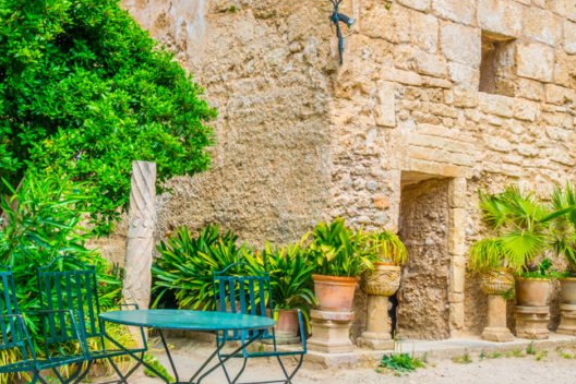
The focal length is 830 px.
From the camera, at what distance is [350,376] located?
6.31 metres

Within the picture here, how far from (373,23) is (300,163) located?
4.62 ft

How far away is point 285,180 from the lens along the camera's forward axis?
750 cm

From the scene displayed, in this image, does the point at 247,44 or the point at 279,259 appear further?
the point at 247,44

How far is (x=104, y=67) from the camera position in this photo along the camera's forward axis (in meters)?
7.30

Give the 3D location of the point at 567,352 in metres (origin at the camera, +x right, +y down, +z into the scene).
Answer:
(2.67, 1.54, 7.87)

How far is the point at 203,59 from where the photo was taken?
29.4 feet

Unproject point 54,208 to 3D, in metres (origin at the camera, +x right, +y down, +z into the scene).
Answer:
(-1.56, 0.10, 5.78)

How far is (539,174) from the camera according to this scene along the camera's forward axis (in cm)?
868

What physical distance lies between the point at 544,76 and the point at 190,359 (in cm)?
477

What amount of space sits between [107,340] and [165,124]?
7.01 ft

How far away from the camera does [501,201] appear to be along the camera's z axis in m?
8.06

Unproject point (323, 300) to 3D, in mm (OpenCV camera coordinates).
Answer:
(283, 841, 6564)

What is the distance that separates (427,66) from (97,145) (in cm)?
307

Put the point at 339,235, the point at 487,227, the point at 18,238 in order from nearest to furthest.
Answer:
1. the point at 18,238
2. the point at 339,235
3. the point at 487,227

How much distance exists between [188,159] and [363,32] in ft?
6.27

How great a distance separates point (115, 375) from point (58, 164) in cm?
167

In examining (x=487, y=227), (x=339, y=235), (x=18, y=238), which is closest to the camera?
(x=18, y=238)

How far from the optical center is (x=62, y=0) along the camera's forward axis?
6.50 meters

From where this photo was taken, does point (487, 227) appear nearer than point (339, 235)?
No

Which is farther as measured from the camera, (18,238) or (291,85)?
(291,85)

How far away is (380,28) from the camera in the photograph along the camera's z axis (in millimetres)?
7329

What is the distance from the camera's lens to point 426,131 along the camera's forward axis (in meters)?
7.64
